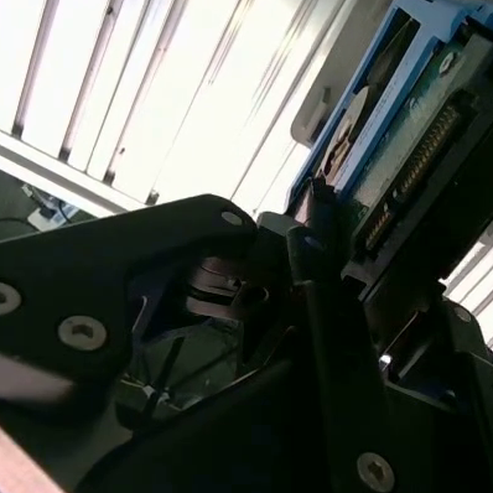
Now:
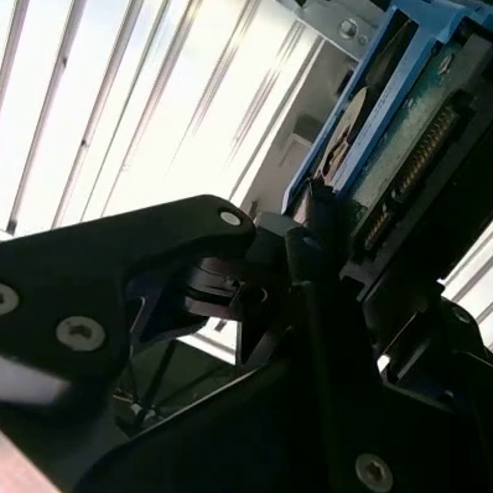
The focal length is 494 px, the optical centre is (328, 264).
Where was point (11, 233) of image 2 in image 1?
[18, 139]
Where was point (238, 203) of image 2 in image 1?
[304, 94]
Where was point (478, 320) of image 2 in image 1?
out of view
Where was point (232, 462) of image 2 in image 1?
on the gripper
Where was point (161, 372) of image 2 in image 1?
[173, 355]
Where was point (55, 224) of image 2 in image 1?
[72, 127]
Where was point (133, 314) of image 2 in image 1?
on the gripper
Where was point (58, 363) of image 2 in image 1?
on the gripper
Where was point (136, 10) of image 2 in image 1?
out of view
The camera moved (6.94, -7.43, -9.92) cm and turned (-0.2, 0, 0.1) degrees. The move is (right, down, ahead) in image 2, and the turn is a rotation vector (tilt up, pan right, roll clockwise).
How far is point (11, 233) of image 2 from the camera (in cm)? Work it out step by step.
Same point in image 1: (18, 139)
Lens distortion: small
With the camera's turn undone = (18, 139) rotated by (0.2, 0, -0.1) degrees = (18, 138)
Shift in y = 138 - 233 = -95 px
Pixels from centre = 138 - 264 = -126 px
Depth = (focal length × move down - pixels from centre × move ahead) / shift = (494 × (-7.43) - (-126) × (-9.92)) / (-95) = (-3670.42 - 1249.92) / (-95) = -4920.34 / (-95) = 51.8 cm
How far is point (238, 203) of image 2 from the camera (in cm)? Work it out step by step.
Same point in image 1: (304, 94)
Lens distortion: small
With the camera's turn undone = (304, 94) rotated by (0.2, 0, -0.1) degrees = (304, 92)
Shift in y = 92 - 203 = -111 px
Pixels from centre = 92 - 264 = -172 px
Depth = (focal length × move down - pixels from centre × move ahead) / shift = (494 × (-7.43) - (-172) × (-9.92)) / (-111) = (-3670.42 - 1706.24) / (-111) = -5376.66 / (-111) = 48.4 cm
